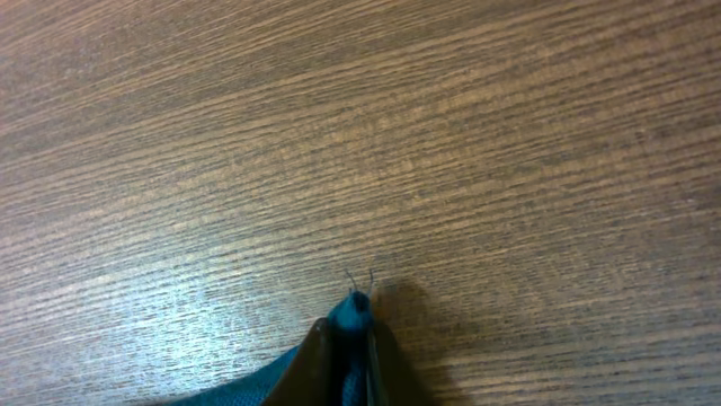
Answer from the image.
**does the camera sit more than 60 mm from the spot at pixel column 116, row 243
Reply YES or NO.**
YES

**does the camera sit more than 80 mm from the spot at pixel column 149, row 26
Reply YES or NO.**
YES

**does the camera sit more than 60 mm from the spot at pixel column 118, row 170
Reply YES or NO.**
YES

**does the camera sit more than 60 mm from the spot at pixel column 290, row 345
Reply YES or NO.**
YES

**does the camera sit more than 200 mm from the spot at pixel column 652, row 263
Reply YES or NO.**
NO

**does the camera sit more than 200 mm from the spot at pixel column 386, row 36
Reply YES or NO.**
NO

